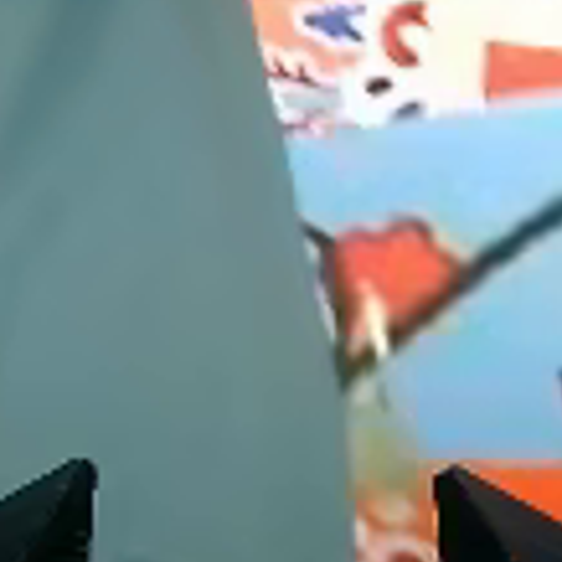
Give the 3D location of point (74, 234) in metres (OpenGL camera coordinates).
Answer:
(-0.071, 0.016, -0.405)

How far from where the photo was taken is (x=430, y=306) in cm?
37.9

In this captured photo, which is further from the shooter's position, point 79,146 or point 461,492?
point 79,146

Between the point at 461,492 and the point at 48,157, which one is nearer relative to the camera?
the point at 461,492

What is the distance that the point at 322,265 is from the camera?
384 mm

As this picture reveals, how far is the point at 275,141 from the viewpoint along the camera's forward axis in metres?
0.373

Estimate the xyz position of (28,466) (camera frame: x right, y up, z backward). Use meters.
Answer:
(-0.096, -0.071, -0.442)

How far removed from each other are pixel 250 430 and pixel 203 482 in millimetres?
30

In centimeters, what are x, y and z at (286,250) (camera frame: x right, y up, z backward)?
(0.2, 1.0, -38.5)

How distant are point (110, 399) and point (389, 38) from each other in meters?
0.164

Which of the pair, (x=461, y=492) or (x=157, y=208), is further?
(x=157, y=208)

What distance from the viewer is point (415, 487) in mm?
401

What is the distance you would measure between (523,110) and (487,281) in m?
0.054

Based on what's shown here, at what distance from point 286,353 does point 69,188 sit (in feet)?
0.303

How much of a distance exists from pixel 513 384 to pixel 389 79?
0.343 ft

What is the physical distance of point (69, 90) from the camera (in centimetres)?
38.6

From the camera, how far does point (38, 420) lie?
434 mm

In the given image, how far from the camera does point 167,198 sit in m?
0.391

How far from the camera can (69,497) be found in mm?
147

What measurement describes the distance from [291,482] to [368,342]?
62 mm

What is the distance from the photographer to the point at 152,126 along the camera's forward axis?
0.383m
